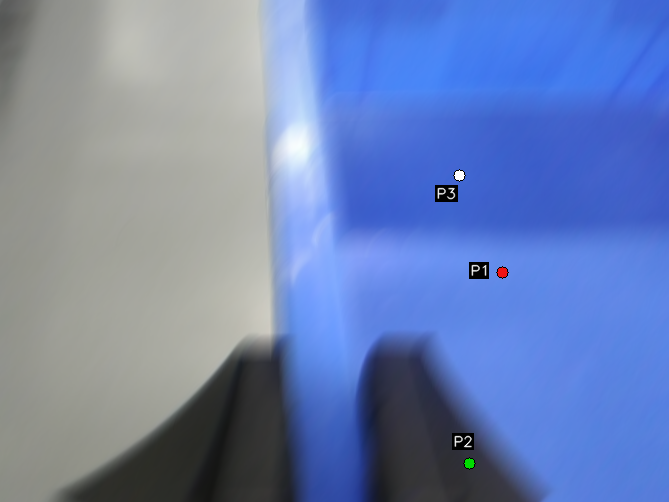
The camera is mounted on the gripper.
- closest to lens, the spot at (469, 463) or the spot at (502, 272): the spot at (469, 463)
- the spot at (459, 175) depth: 338mm
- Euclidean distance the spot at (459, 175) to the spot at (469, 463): 280mm
